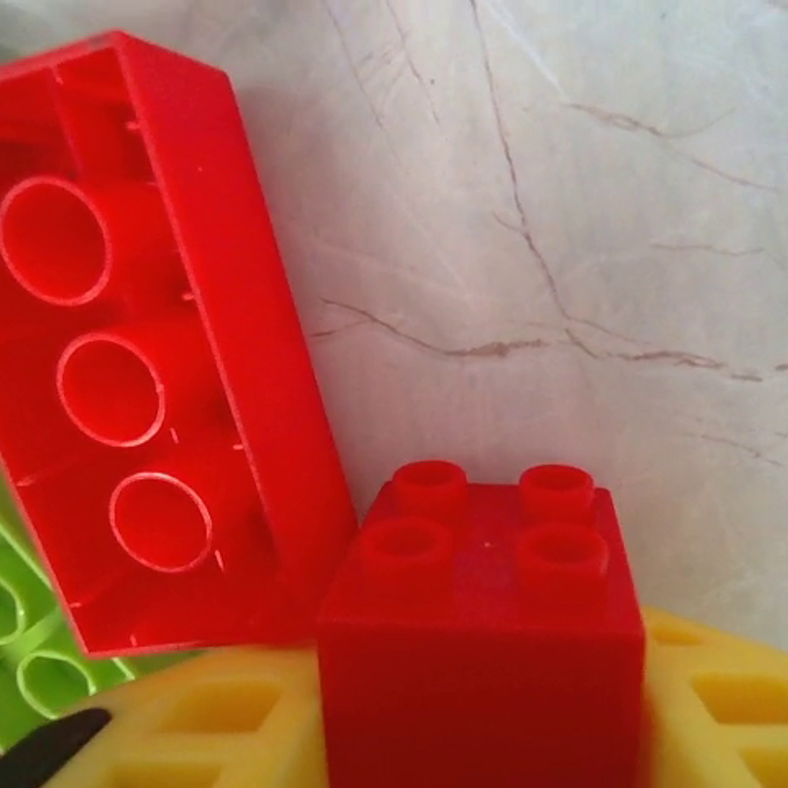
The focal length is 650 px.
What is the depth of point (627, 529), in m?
0.09
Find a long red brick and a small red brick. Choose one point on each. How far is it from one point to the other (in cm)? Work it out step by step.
Long red brick: at (137, 345), depth ≈ 6.6 cm
Small red brick: at (480, 639), depth ≈ 6.1 cm
Difference in the image plane ≈ 4.5 cm
Depth difference = 6.6 - 6.1 = 0.5 cm
Distance = √(difference in the image plane² + depth difference²) = √(4.5² + 0.5²) = 4.5 cm
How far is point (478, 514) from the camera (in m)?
0.08
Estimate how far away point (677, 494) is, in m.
0.09
